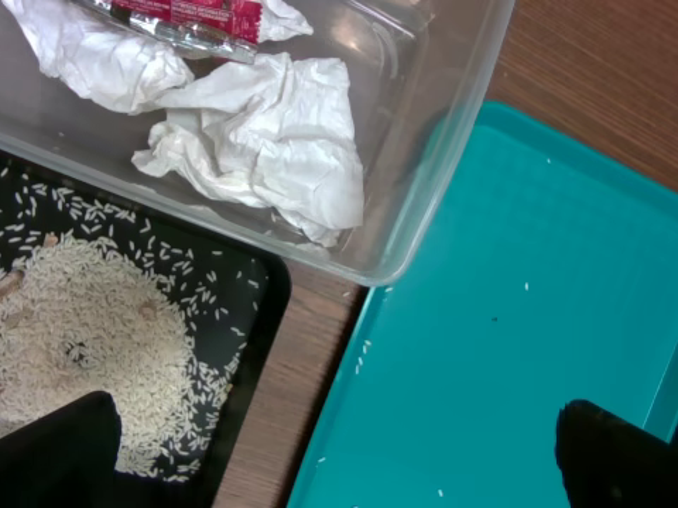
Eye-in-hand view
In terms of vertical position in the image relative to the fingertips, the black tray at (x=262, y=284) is further up.
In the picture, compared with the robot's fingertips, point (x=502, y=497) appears lower.
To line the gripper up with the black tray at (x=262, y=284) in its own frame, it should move 2.1 in to the left and 3.3 in down.
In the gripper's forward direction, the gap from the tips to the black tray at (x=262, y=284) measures 8.0 in.
